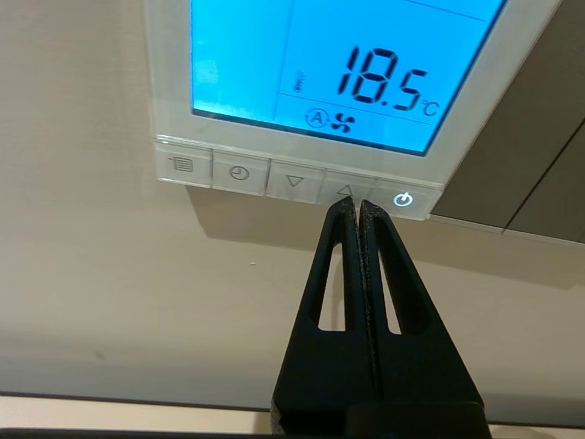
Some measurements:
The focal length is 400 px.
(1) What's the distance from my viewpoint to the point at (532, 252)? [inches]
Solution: Approximately 6.4 inches
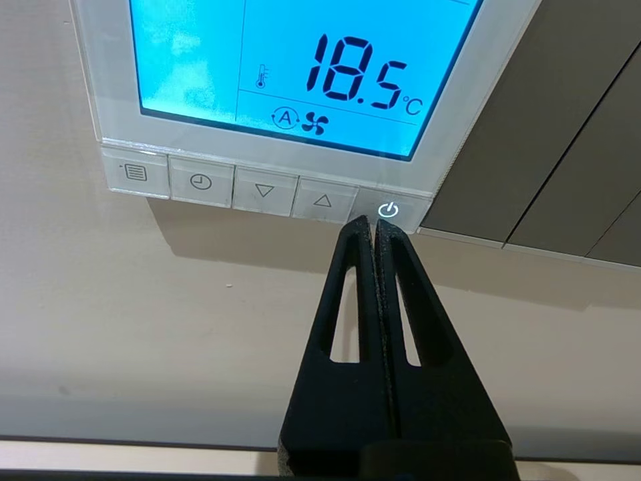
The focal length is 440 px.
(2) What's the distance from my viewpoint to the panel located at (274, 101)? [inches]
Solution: Approximately 3.8 inches
